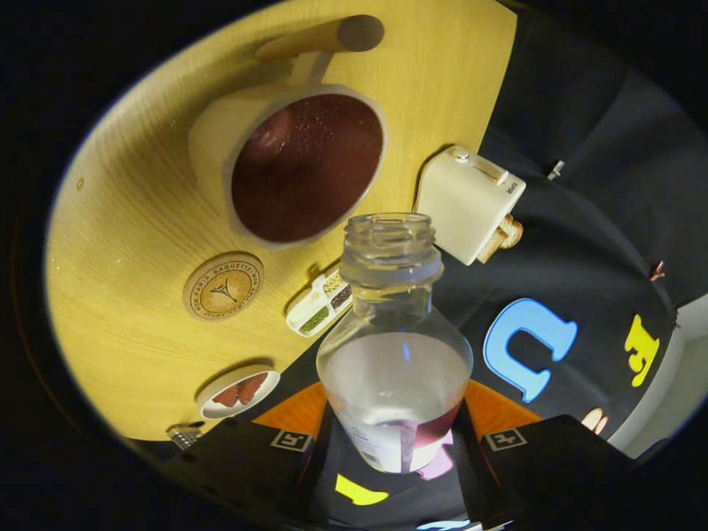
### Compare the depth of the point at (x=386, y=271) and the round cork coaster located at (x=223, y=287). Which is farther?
The round cork coaster located at (x=223, y=287).

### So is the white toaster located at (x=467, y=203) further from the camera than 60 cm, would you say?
No.

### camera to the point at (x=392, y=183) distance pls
34.2 cm.

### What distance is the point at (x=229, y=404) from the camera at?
34.1 cm.

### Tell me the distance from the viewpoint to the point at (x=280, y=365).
47.5 cm.

